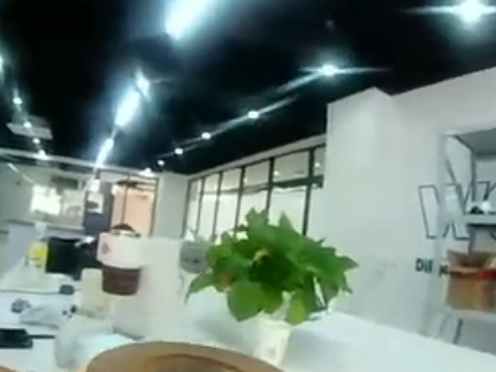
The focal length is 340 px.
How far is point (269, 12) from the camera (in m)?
2.44
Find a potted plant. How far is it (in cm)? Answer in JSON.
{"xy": [278, 275], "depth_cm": 69.8}
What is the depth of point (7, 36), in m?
2.85
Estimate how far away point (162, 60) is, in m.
3.37
